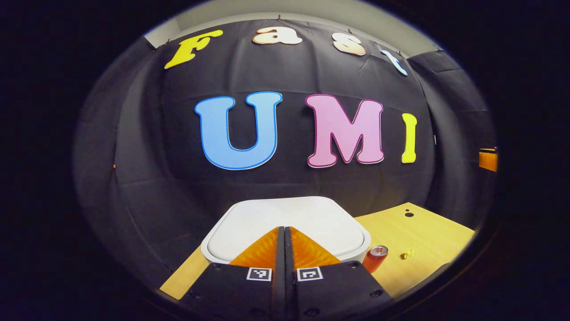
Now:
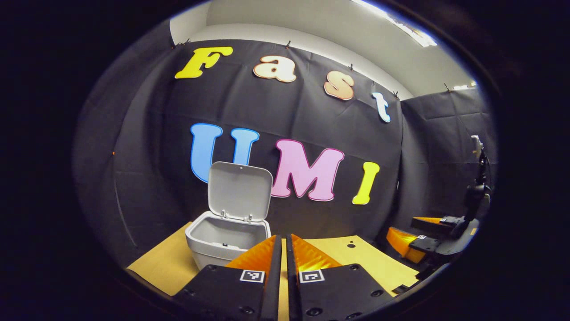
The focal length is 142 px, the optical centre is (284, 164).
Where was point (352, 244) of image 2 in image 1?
[410, 212]
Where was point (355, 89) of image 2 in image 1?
[364, 46]
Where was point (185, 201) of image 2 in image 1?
[206, 199]
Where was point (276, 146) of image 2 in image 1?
[306, 104]
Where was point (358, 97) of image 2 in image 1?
[371, 53]
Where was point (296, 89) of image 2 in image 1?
[307, 48]
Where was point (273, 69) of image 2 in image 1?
[274, 36]
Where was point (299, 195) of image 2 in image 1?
[347, 160]
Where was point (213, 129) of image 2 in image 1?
[223, 101]
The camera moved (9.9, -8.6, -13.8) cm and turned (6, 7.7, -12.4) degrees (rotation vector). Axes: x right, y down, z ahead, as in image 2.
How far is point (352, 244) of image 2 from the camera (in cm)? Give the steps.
In image 1: (410, 212)
Lens distortion: too large to triangulate
Depth ≈ 69.9 cm
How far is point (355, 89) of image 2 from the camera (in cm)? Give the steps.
In image 1: (364, 46)
Lens distortion: too large to triangulate
Depth ≈ 72.1 cm
